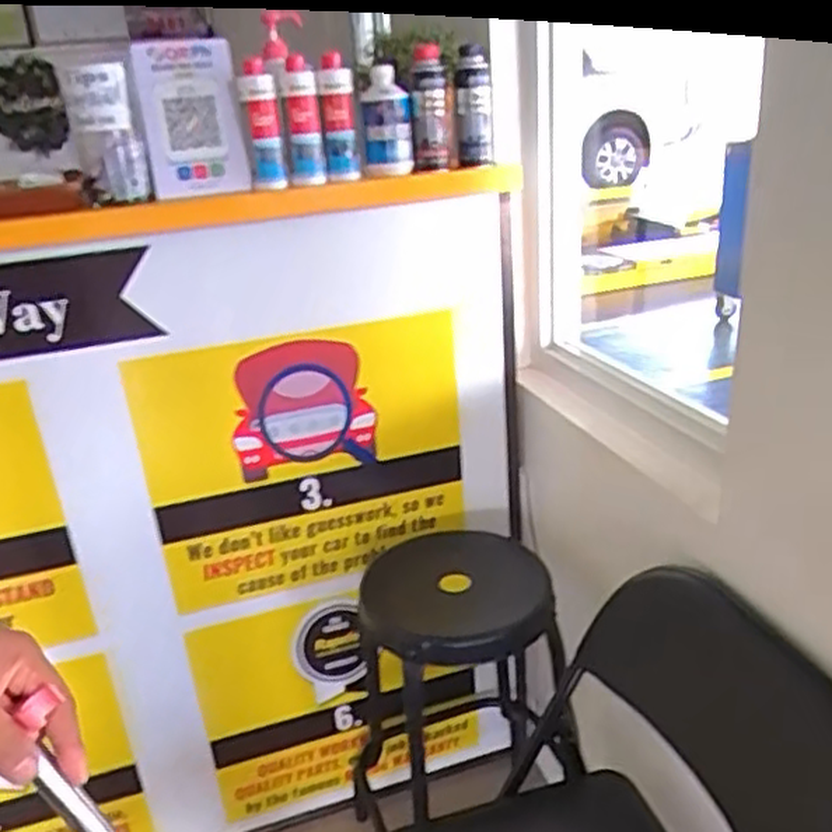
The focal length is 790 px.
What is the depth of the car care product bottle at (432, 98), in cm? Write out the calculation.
Endpoints: (425, 42), (432, 170)
Physical size ≈ 17.8 cm
Size in the image = sqrt((432 - 425)^2 + (170 - 42)^2) = 128 px
Distance from the camera = focal length * physical size / size in the image = 790 * 17.8 / 128 = 109.9 cm
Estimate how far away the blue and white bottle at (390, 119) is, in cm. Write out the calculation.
Endpoints: (381, 63), (390, 175)
Physical size ≈ 15.3 cm
Size in the image = sqrt((390 - 381)^2 + (175 - 63)^2) = 112 px
Distance from the camera = focal length * physical size / size in the image = 790 * 15.3 / 112 = 107.9 cm
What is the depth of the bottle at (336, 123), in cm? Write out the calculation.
Endpoints: (332, 50), (343, 181)
Physical size ≈ 18.0 cm
Size in the image = sqrt((343 - 332)^2 + (181 - 50)^2) = 131 px
Distance from the camera = focal length * physical size / size in the image = 790 * 18.0 / 131 = 108.5 cm
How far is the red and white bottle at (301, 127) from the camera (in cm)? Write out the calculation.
Endpoints: (295, 53), (310, 185)
Physical size ≈ 18.2 cm
Size in the image = sqrt((310 - 295)^2 + (185 - 53)^2) = 133 px
Distance from the camera = focal length * physical size / size in the image = 790 * 18.2 / 133 = 108.1 cm
